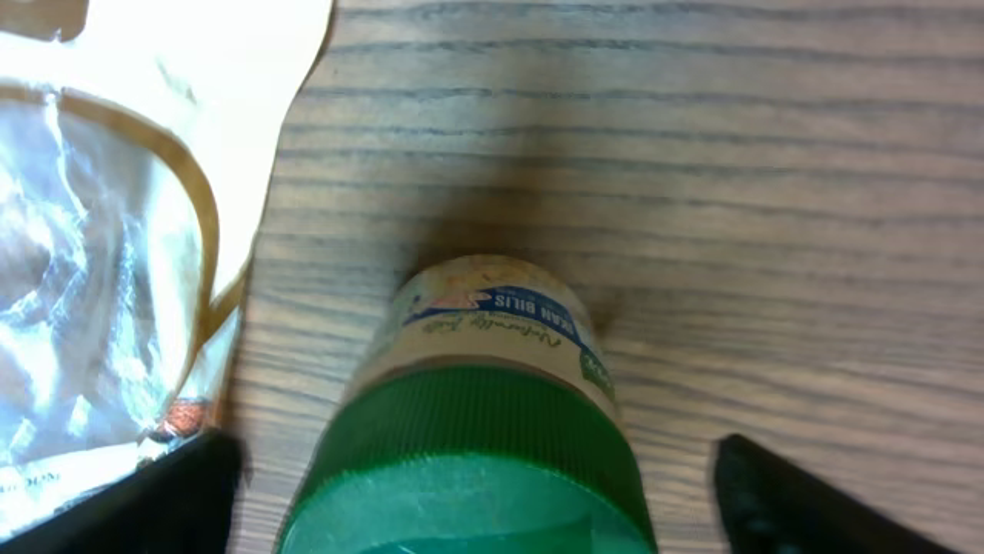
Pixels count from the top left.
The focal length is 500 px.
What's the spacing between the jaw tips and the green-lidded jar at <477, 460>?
1.8cm, roughly.
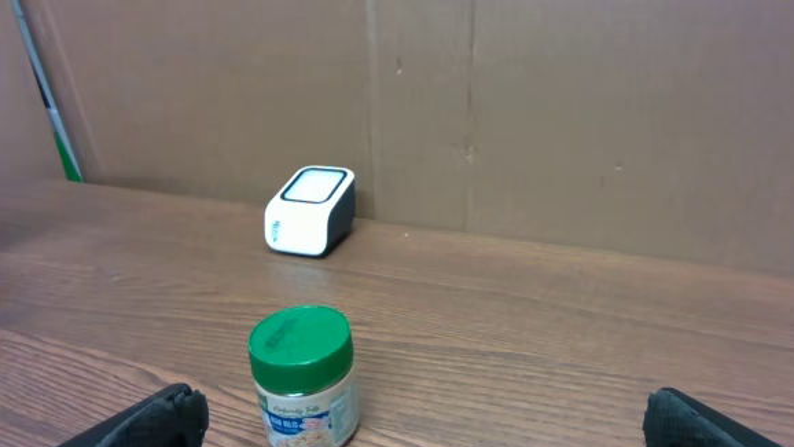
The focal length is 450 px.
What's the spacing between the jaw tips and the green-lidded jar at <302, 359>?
19.5cm, roughly.
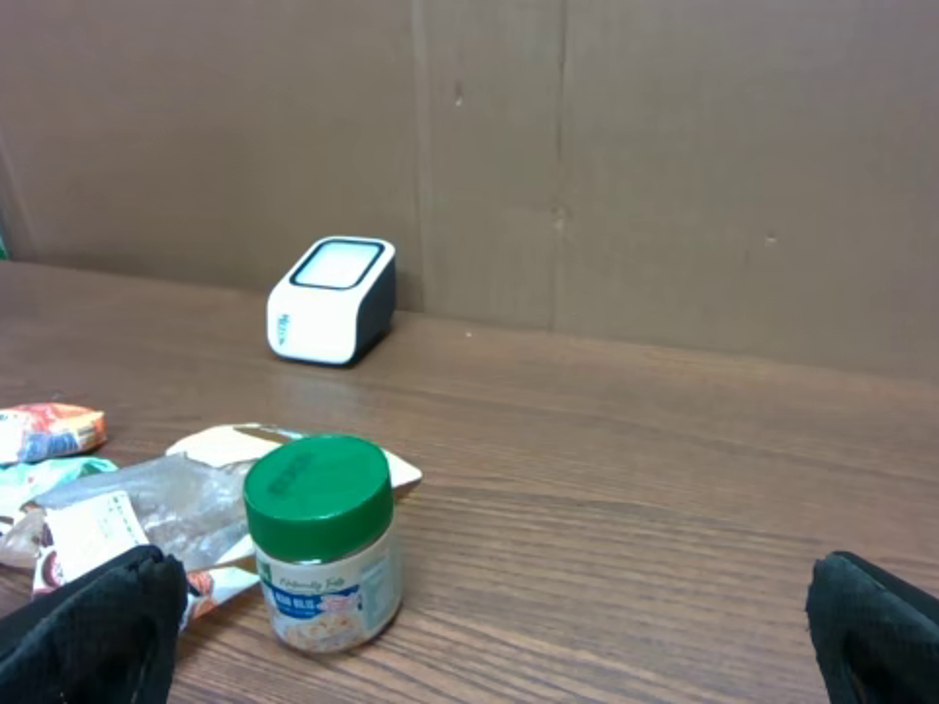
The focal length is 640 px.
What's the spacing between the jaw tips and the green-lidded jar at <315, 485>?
21.0cm, roughly.
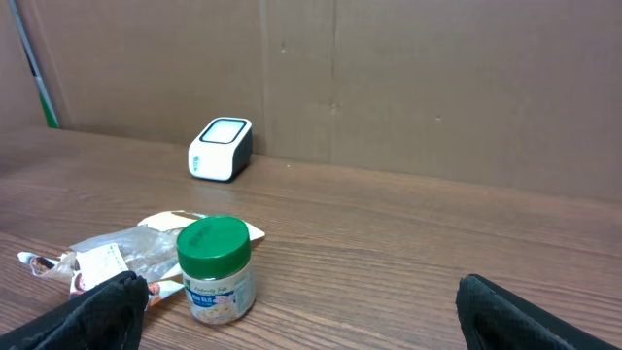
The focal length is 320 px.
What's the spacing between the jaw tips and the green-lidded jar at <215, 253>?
19.6cm, roughly.
